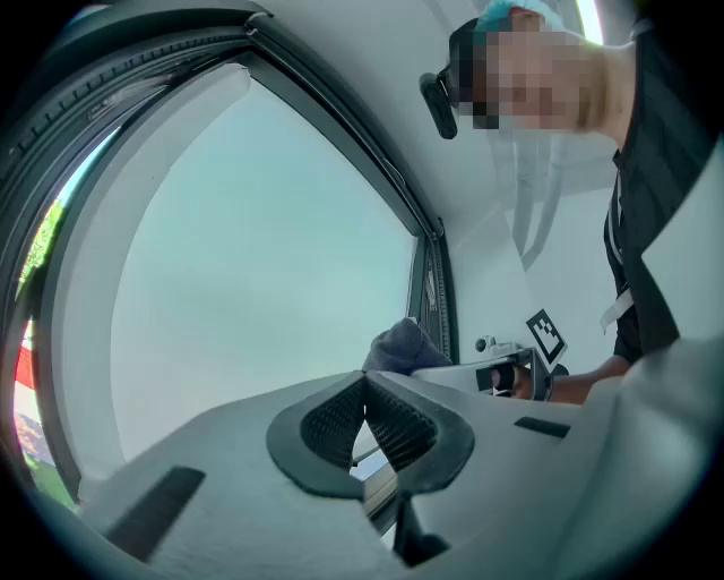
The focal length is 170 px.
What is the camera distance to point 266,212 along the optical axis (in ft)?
0.815

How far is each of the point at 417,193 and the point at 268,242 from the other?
456 mm

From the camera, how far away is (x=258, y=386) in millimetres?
229

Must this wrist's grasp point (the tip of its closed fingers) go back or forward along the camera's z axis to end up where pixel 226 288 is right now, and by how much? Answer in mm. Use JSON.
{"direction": "forward", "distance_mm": 96}

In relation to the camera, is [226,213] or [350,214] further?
[350,214]

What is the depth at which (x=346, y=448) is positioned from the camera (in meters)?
0.082

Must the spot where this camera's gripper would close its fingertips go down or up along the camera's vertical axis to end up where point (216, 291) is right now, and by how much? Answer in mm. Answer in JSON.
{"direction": "up", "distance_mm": 49}

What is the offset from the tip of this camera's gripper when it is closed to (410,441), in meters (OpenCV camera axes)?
(0.015, 0.020, -0.046)

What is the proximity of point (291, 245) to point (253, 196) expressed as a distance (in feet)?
0.341

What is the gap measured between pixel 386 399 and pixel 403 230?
61.7cm

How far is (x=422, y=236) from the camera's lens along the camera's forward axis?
0.668 m

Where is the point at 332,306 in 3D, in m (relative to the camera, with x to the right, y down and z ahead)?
(-0.065, 0.037, 0.355)

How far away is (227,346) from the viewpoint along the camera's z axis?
0.202m

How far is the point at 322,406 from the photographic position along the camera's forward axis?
2.63 inches

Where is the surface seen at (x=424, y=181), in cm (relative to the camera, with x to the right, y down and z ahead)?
(22.3, -38.5, 53.5)

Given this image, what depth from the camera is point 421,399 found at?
2.71 inches

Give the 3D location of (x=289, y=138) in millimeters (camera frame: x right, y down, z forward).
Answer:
(-148, -303, 263)

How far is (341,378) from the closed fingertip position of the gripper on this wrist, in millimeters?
27

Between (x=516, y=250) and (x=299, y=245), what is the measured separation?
686mm

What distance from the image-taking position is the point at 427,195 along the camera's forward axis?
58.9 cm

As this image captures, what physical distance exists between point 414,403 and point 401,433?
0.076 ft

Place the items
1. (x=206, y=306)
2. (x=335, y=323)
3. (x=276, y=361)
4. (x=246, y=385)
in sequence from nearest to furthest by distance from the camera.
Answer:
(x=206, y=306) → (x=246, y=385) → (x=276, y=361) → (x=335, y=323)

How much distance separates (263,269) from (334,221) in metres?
0.191

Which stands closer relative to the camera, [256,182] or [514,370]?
[514,370]

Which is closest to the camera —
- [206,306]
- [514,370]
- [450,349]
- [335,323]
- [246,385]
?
[514,370]

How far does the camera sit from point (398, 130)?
37.3cm

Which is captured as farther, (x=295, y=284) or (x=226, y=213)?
(x=295, y=284)
